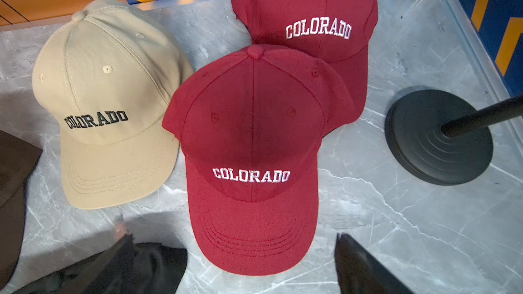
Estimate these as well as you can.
1. how much further does the gripper need to advance to be level with the black stand located at (x=439, y=136)
about 16.5cm
2. Would a move to the left bring the gripper in line with the black stand located at (x=439, y=136)?
no
